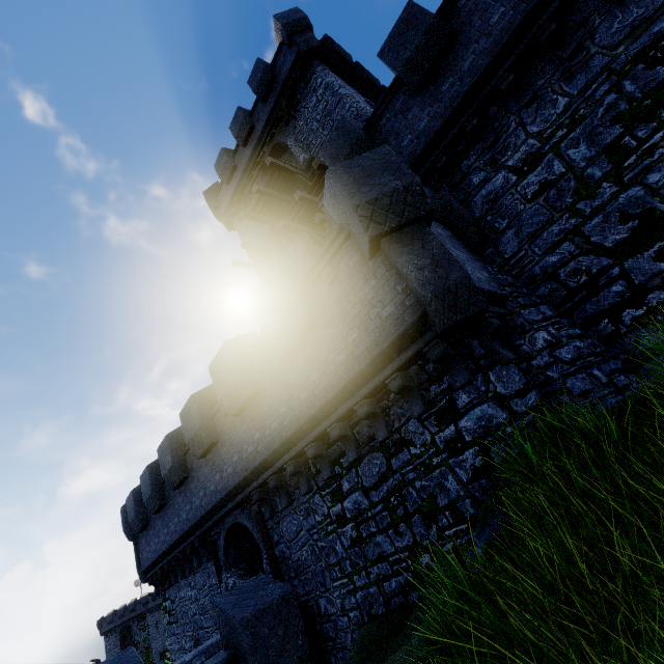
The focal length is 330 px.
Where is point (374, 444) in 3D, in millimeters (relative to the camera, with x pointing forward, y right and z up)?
(6879, 871, -2332)

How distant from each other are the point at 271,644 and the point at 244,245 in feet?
49.0

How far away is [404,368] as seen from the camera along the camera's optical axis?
6141 mm

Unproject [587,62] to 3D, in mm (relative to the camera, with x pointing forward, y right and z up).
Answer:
(6695, 5157, 5429)

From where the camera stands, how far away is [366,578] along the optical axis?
6.95 m

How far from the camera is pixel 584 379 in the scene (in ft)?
18.8

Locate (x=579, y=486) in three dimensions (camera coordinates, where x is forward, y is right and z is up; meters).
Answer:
(3.12, 2.32, -1.45)

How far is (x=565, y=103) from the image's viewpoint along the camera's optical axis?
6.95m

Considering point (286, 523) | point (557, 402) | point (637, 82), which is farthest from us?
point (286, 523)

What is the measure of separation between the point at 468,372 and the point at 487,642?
3392 mm

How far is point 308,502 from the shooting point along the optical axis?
8312mm

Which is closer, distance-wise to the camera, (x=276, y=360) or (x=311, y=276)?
(x=311, y=276)

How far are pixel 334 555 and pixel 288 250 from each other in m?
13.1

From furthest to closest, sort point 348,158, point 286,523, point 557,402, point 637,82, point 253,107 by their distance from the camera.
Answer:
point 253,107 → point 348,158 → point 286,523 → point 637,82 → point 557,402

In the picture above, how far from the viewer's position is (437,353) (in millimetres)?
5523

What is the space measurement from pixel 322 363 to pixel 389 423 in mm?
1917

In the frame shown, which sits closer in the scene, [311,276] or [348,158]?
[311,276]

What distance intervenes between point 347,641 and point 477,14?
14.6 m

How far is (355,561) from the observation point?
7180mm

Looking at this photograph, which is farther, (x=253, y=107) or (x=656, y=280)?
(x=253, y=107)

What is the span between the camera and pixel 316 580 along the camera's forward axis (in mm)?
8039

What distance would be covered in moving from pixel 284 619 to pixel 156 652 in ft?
317

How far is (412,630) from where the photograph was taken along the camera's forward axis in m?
4.95
